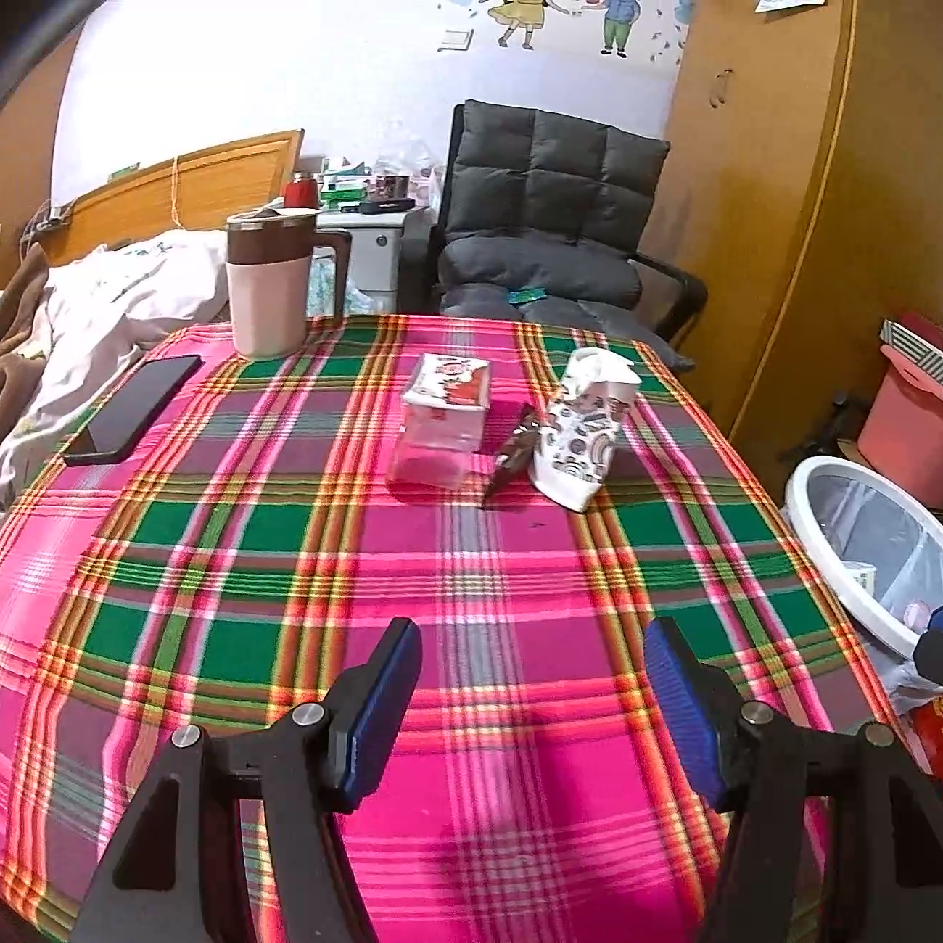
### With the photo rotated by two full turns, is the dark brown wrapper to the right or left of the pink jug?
Right

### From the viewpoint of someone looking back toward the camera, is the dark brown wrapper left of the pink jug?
Yes

